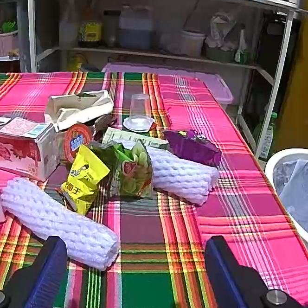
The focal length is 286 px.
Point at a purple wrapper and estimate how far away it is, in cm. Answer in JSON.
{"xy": [192, 146], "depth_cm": 29.2}
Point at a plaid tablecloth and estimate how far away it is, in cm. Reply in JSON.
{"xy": [141, 283], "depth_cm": 19.4}
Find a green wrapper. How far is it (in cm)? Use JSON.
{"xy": [134, 169], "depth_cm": 24.0}
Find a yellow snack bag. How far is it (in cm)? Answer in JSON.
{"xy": [86, 178], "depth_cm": 23.6}
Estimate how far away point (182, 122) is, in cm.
41.0
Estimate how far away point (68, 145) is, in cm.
28.9
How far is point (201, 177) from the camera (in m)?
0.26
